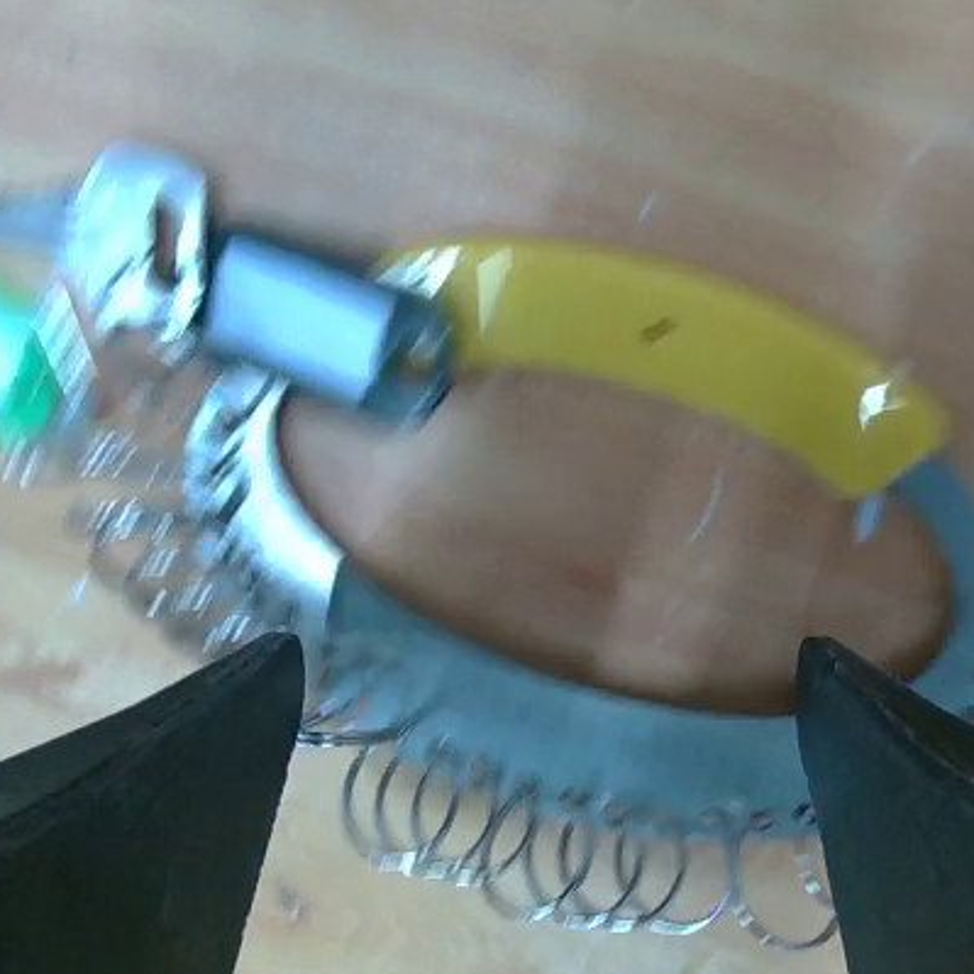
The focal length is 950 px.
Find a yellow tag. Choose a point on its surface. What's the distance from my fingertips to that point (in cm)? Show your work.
Where the fingertips would meet: pixel (544, 661), depth ~ 14.9 cm
Yellow tag: pixel (660, 328), depth ~ 13.5 cm
Ahead = object depth - fingertip depth = 13.5 - 14.9 = -1.4 cm
Right of the fingertips ~ 1.7 cm
Down from the fingertips ~ -4.9 cm
Distance = sqrt(ahead**2 + right**2 + down**2) = sqrt((-1.4)**2 + 1.7**2 + (-4.9)**2) = 5.4 cm
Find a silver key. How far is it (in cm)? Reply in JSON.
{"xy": [123, 230], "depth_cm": 14.1}
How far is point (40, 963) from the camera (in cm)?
7.9
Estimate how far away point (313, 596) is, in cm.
16.0
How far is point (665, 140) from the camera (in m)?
0.126
